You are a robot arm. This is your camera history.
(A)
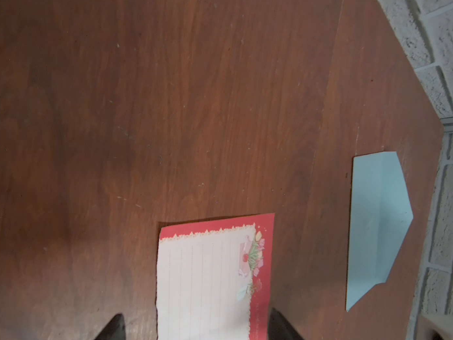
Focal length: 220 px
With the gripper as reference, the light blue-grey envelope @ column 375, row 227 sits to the right.
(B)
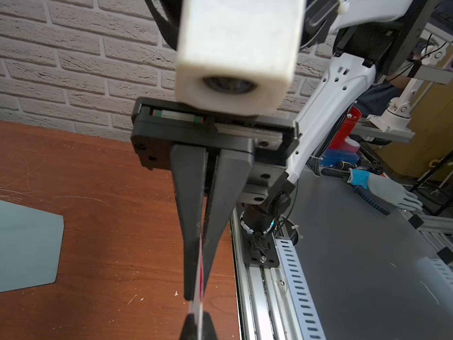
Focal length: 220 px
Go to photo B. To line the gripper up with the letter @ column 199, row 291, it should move 1 millimetre to the right and 12 millimetres up.
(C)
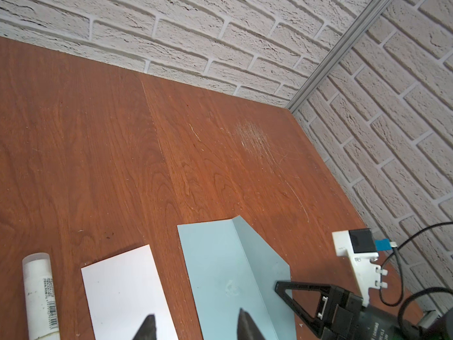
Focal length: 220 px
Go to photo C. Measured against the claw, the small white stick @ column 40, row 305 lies left.
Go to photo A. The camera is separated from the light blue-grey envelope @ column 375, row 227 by 367 millimetres.
